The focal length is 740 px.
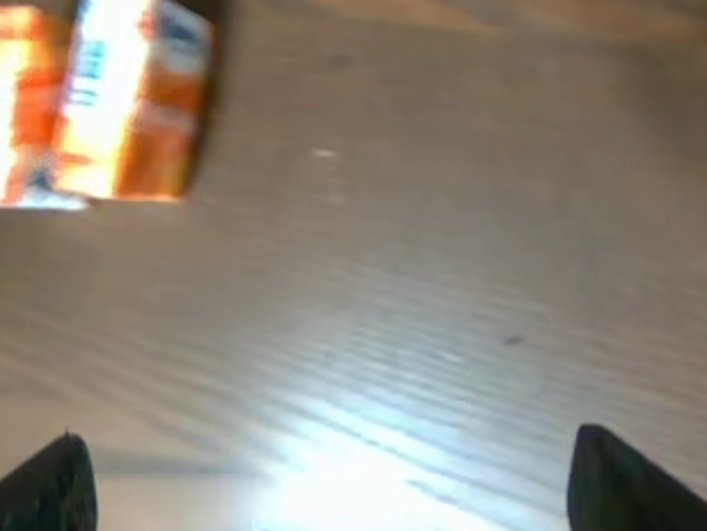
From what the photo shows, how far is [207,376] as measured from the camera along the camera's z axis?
298mm

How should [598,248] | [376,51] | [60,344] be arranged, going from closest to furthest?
[598,248], [376,51], [60,344]

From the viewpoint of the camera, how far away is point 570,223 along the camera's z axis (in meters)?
0.254

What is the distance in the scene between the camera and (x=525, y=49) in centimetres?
25.5

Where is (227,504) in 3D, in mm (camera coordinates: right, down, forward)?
(-50, 94, 298)

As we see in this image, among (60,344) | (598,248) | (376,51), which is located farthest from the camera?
(60,344)

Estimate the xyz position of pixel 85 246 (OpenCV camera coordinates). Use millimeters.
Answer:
(-115, -9, 314)

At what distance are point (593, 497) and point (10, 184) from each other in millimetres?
242

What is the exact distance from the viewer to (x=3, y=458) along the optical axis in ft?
1.090

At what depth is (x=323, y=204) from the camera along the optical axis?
0.918 feet

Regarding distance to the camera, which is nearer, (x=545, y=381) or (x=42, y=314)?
(x=545, y=381)

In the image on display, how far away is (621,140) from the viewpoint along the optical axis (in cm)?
24.8

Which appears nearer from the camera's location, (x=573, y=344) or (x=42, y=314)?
(x=573, y=344)

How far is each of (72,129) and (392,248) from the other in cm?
12.1

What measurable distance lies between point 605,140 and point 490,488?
12.6 centimetres

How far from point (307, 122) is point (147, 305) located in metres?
0.101

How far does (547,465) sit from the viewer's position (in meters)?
0.260

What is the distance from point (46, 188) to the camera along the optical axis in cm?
28.1

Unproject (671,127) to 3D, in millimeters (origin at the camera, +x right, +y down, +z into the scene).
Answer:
(103, -45, 243)

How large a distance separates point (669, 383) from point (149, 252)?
20.0cm

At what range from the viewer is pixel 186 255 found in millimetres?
299

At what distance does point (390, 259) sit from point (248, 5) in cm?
11.5

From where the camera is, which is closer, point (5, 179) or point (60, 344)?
point (5, 179)
